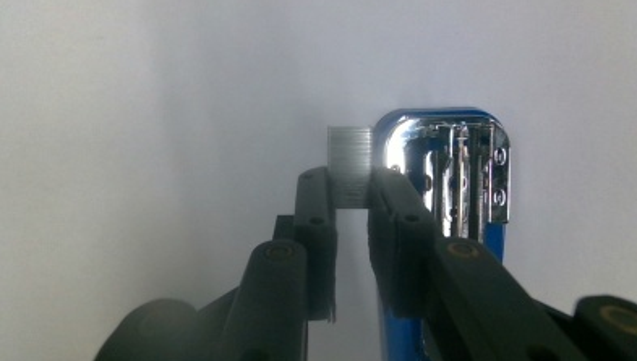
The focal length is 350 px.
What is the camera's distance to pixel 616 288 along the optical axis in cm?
16.4

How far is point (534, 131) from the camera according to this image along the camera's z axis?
0.517 ft

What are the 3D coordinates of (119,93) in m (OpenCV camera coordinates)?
(-0.093, -0.041, 0.162)

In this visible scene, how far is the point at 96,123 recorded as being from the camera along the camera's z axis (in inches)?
6.46

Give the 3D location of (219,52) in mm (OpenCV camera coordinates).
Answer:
(-45, -58, 159)

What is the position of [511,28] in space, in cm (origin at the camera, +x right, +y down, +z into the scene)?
(8.5, -6.7, 15.3)

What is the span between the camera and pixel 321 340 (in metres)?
0.172

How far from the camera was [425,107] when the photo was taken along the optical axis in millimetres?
158

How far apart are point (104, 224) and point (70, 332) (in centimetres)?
6.0

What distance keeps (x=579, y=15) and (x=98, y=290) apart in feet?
0.842

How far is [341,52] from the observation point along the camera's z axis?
157 mm

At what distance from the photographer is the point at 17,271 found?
0.570ft

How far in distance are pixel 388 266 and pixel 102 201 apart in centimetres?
14.8

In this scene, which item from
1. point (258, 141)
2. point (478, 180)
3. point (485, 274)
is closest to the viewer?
point (485, 274)

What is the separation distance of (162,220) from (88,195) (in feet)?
0.126

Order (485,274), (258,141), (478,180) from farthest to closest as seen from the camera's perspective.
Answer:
1. (258,141)
2. (478,180)
3. (485,274)

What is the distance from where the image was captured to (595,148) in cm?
15.7

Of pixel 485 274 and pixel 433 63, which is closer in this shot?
pixel 485 274

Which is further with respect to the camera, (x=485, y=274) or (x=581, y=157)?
(x=581, y=157)

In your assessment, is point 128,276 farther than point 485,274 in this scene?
Yes

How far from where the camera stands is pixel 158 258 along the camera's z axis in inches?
6.70

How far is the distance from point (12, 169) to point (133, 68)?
7.8 cm

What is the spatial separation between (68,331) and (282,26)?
0.598 ft
